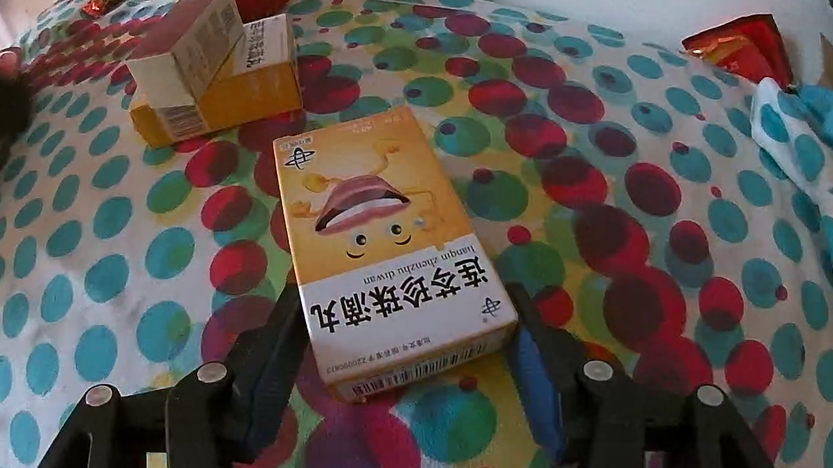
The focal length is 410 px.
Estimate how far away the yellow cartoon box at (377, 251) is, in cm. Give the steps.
Real size ≈ 4.9 cm
Edges: (296, 277), (471, 223)
Apparent size = √((471 − 296)² + (277 − 223)²) = 183 px
Depth = focal length × real size ÷ apparent size = 410 × 4.9 ÷ 183 = 11.0 cm
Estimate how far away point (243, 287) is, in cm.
13.3
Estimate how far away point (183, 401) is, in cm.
6.4
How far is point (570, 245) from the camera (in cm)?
13.7
